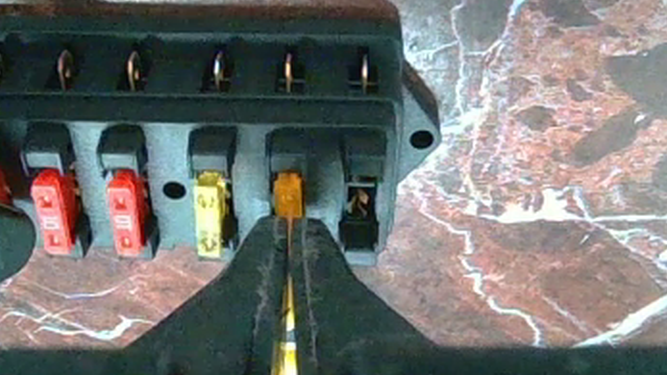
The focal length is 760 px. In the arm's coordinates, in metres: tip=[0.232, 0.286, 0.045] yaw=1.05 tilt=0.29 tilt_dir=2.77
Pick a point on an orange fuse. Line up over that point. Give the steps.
Orange fuse: at (285, 189)
Spot straight below the gripper: (269, 205)
Error right in the picture ≈ 0.003 m
Error up in the picture ≈ 0.010 m
Picture right, in the arm's axes = (cos(yaw), sin(yaw)) = (cos(1.05), sin(1.05)) = (0.498, 0.867)
Picture up, in the arm's axes = (-sin(yaw), cos(yaw)) = (-0.867, 0.498)
Move = error right × picture right + error up × picture up = 0.003 × (0.498, 0.867) + 0.010 × (-0.867, 0.498) = (-0.007, 0.008) m
Goal = tip + move = (0.232, 0.286) + (-0.007, 0.008) = (0.225, 0.294) m
Distance to move = √((-0.007)² + 0.008²) = 0.011 m
Lined up before the move (within 0.02 m)? 0.011 < 0.02, so yes
